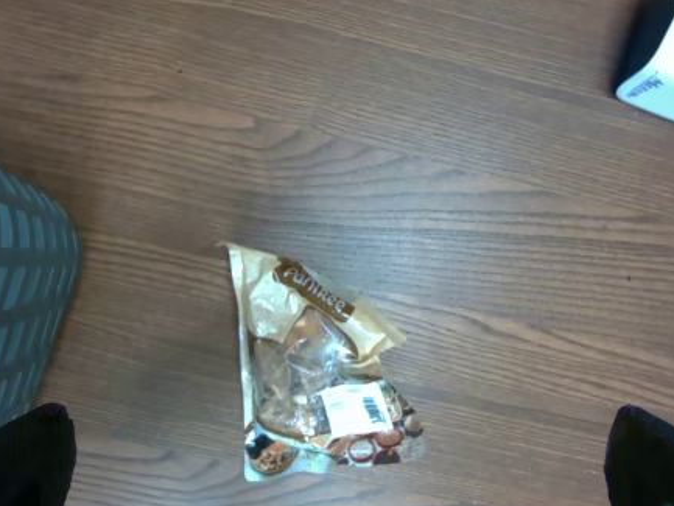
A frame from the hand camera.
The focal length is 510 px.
Is the separation between the surface at (386,234) and the camera under 9.2 inches?
Options: Yes | No
No
How far does the surface at (240,402) lie from the point of view of this shot?
Options: 24.2 inches | 16.5 inches | 35.5 inches
16.5 inches
How far does the surface at (582,42) lie from the point of view of this shot?
Options: 18.0 inches | 37.4 inches
18.0 inches
Which has the larger depth value, the surface at (140,133) or the surface at (13,340)?
Options: the surface at (140,133) | the surface at (13,340)
the surface at (140,133)
What's the depth of the surface at (413,301) in this frame?
Options: 27.8 inches | 44.9 inches | 72.7 inches | 17.2 inches
17.2 inches
